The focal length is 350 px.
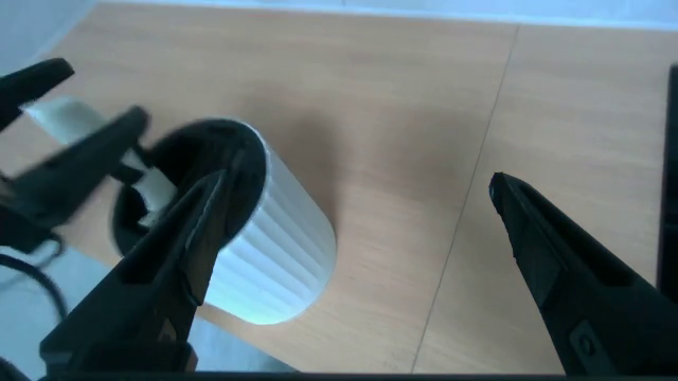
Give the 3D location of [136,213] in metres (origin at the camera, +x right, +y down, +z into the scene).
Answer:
(-0.165, 0.020, 0.287)

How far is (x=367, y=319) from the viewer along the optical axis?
14.75 inches

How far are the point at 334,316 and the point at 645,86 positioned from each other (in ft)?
1.541

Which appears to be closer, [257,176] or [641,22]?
[257,176]

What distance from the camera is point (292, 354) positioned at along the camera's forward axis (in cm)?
37.6

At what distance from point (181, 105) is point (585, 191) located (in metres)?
0.627

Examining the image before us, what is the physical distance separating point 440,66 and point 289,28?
1.002 ft

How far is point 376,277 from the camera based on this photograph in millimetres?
393

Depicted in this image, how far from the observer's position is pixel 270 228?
0.862ft

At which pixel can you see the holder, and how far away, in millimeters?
(270, 259), 281 millimeters

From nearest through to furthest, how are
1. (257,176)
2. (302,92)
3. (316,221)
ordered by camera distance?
1. (257,176)
2. (316,221)
3. (302,92)

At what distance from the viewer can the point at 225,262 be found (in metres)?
0.245

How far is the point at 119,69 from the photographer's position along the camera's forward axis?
748 millimetres

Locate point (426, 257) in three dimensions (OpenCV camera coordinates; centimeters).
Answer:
(10.2, 7.7, 39.0)

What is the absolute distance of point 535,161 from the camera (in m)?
0.412

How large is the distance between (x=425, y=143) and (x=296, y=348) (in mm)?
298

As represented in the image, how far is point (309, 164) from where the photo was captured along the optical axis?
0.493 metres

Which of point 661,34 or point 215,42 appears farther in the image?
point 215,42
